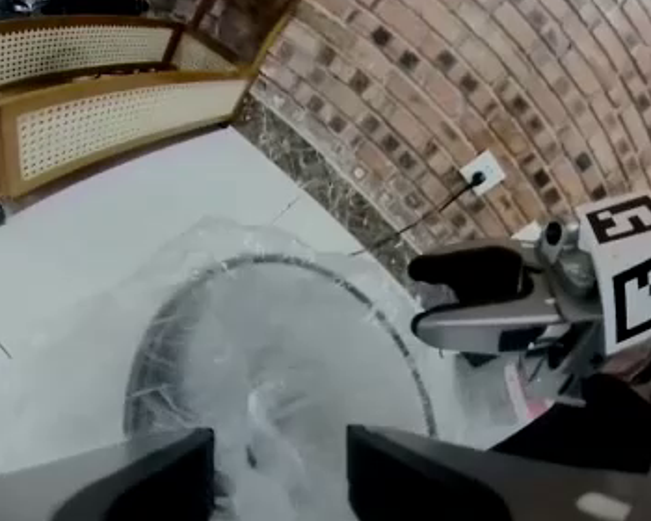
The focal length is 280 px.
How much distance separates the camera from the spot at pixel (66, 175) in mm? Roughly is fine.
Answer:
351 mm
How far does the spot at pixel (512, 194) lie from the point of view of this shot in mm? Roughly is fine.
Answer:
709 mm
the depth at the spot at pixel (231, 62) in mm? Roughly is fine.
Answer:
656 mm
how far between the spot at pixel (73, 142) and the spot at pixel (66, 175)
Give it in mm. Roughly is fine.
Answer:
93 mm
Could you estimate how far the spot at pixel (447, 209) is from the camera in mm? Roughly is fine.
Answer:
783 mm
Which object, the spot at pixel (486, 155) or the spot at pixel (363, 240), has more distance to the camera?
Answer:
the spot at pixel (363, 240)
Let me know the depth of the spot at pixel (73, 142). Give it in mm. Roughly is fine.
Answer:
300 mm
